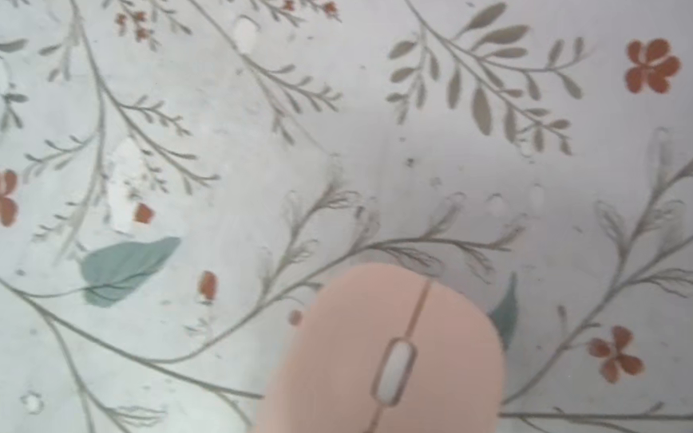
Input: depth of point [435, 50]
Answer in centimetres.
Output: About 16.5 centimetres from the camera.
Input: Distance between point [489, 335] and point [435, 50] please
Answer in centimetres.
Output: Looks like 8.2 centimetres.
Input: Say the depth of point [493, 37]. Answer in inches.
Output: It's roughly 6.4 inches from the lens.
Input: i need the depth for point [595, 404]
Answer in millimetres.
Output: It's roughly 146 millimetres from the lens.
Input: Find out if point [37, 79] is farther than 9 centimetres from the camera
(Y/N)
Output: Y
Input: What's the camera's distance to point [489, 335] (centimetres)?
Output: Somewhere near 14.7 centimetres.
